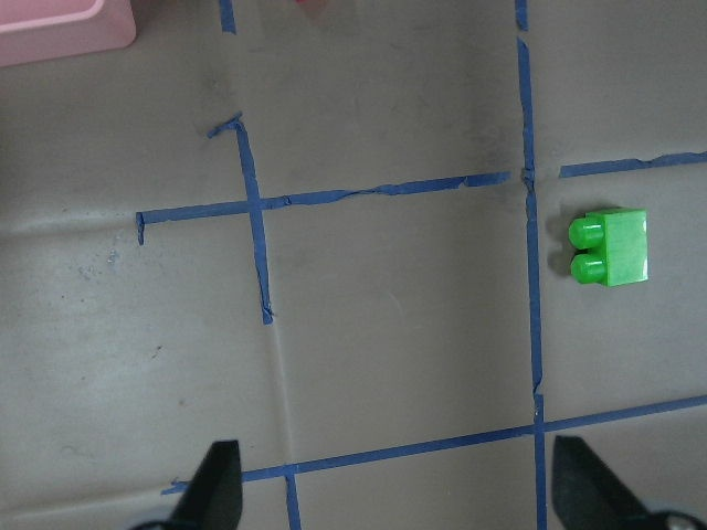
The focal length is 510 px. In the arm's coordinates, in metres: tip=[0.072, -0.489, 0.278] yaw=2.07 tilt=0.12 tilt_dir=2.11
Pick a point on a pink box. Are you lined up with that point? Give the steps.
Pink box: at (40, 30)
Where the gripper would land: (329, 297)
Gap right in the image ≈ -0.172 m
Gap up in the image ≈ 0.182 m
Image right, in the arm's axes = (cos(yaw), sin(yaw)) = (cos(2.07), sin(2.07)) = (-0.479, 0.878)
Image up, in the arm's axes = (-sin(yaw), cos(yaw)) = (-0.878, -0.479)
Move = gap right · image right + gap up · image up = -0.172 · (-0.479, 0.878) + 0.182 · (-0.878, -0.479) = (-0.077, -0.238) m
Goal = tip + move = (0.072, -0.489) + (-0.077, -0.238) = (-0.005, -0.727) m
Length of the move = √((-0.077)² + (-0.238)²) = 0.250 m
Lined up (within 0.02 m)? 0.250 ≥ 0.02, so no
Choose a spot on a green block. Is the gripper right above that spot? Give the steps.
Green block: at (612, 236)
Where the gripper would land: (329, 297)
Gap right in the image ≈ 0.237 m
Gap up in the image ≈ 0.048 m
Image right, in the arm's axes = (cos(yaw), sin(yaw)) = (cos(2.07), sin(2.07)) = (-0.479, 0.878)
Image up, in the arm's axes = (-sin(yaw), cos(yaw)) = (-0.878, -0.479)
Move = gap right · image right + gap up · image up = 0.237 · (-0.479, 0.878) + 0.048 · (-0.878, -0.479) = (-0.156, 0.185) m
Goal = tip + move = (0.072, -0.489) + (-0.156, 0.185) = (-0.084, -0.304) m
Length of the move = √((-0.156)² + 0.185²) = 0.242 m
Lined up (within 0.02 m)? 0.242 ≥ 0.02, so no
